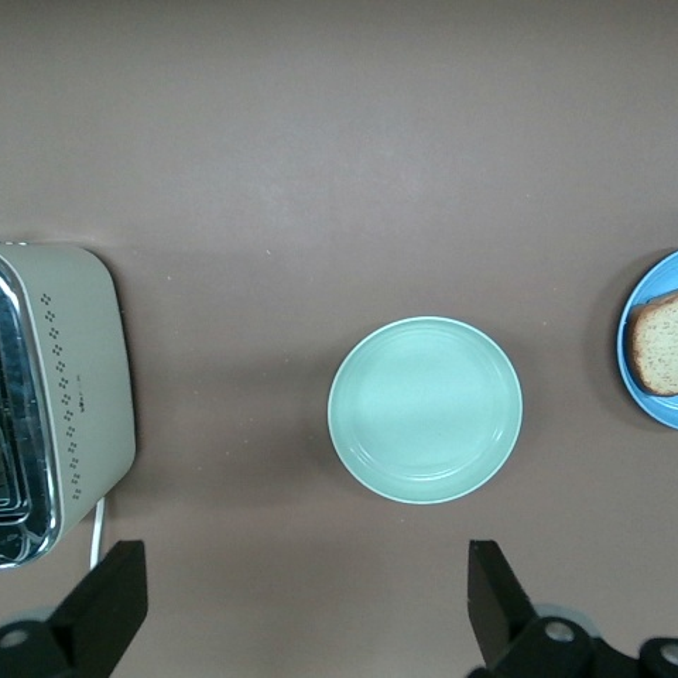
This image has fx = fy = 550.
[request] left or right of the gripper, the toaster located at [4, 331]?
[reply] left
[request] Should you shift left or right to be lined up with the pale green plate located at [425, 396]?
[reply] right
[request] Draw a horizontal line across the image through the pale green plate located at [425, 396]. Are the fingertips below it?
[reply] yep
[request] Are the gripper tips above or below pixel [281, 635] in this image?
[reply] above
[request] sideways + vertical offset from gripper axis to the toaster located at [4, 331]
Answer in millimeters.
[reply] left by 230, up by 53
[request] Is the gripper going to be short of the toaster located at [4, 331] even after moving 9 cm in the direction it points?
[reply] yep
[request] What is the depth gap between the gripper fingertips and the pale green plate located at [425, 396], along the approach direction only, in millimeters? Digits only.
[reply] 411
